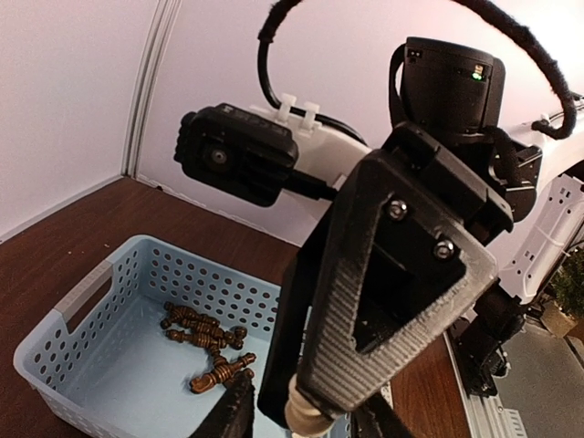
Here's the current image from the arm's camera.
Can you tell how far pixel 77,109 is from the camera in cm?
40.3cm

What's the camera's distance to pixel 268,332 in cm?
35.3cm

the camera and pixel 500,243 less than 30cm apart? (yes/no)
no

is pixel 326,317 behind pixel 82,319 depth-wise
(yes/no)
no

